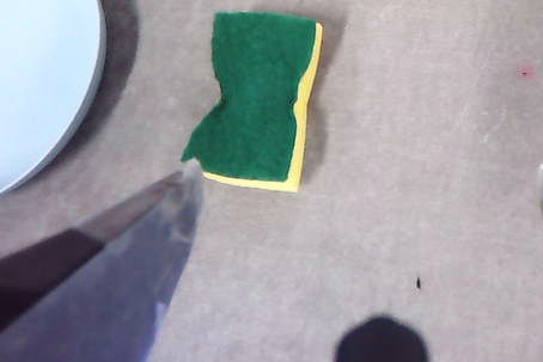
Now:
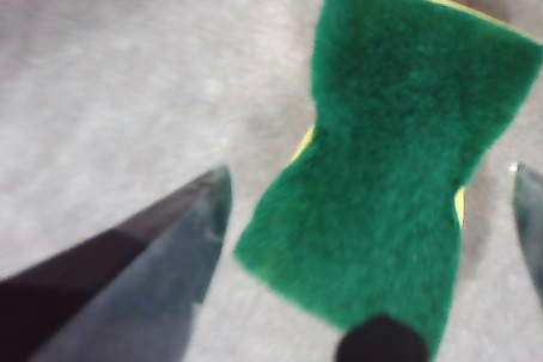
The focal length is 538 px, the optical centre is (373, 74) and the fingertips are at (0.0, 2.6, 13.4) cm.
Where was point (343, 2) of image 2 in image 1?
[220, 24]
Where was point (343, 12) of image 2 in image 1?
[221, 29]
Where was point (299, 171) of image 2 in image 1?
[211, 110]
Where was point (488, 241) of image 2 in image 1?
[328, 141]
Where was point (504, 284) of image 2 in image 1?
[339, 162]
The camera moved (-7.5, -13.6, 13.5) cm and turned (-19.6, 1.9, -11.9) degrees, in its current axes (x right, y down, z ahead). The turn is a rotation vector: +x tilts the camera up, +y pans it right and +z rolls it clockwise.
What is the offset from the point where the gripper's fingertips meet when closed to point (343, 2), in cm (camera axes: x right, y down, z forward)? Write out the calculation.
In image 1: (220, 24)
Lens distortion: small
With the camera's turn undone = (220, 24) rotated by (19.6, -1.9, 11.9) degrees = (219, -214)
Disparity in y = -214 - 2 = -216 px
Pixels from centre = -214 - 74 = -288 px
Depth = (focal length * move down - pixels from centre * move ahead) / disparity = (538 * (-13.6) - (-288) * 13.5) / (-216) = (-7316.8 - (-3888)) / (-216) = -3428.8 / (-216) = 15.9 cm
Right of the camera = (x - centre x) * depth / focal length = (343 - 373) * 15.9 / 538 = -0.9 cm
Down from the camera = (y - centre y) * depth / focal length = (2 - 74) * 15.9 / 538 = -2.1 cm
From the fingertips = (right, down, depth) - fingertips = (-0.9, -2.1, 15.9) - (0.0, 2.6, 13.4) = (-0.9, -4.7, 2.5) cm
Between the fingers? no
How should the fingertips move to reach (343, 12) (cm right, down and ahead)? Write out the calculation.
In image 1: (221, 29)
Lens distortion: small
With the camera's turn undone = (221, 29) rotated by (19.6, -1.9, 11.9) degrees = (219, -208)
Disparity in y = -208 - 12 = -220 px
Pixels from centre = -208 - 74 = -282 px
Depth = (focal length * move down - pixels from centre * move ahead) / disparity = (538 * (-13.6) - (-282) * 13.5) / (-220) = (-7316.8 - (-3807)) / (-220) = -3509.8 / (-220) = 16.0 cm
Right of the camera = (x - centre x) * depth / focal length = (343 - 373) * 16.0 / 538 = -0.9 cm
Down from the camera = (y - centre y) * depth / focal length = (12 - 74) * 16.0 / 538 = -1.8 cm
From the fingertips = (right, down, depth) - fingertips = (-0.9, -1.8, 16.0) - (0.0, 2.6, 13.4) = (-0.9, -4.4, 2.6) cm
Between the fingers? no
